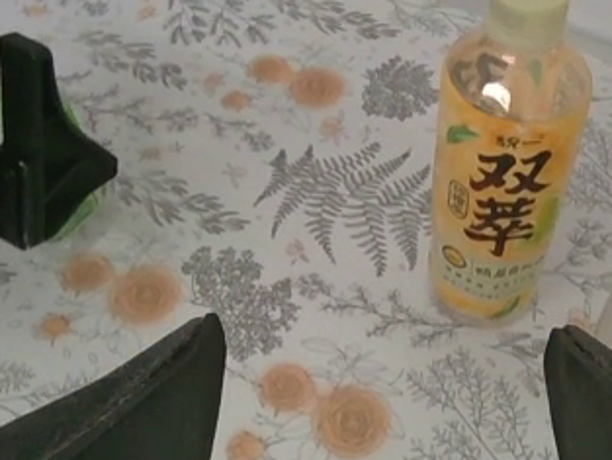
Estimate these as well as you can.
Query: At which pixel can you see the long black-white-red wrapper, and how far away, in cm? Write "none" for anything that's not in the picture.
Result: none
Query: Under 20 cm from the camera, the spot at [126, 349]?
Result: Nope
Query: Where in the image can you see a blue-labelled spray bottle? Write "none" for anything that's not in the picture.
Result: none
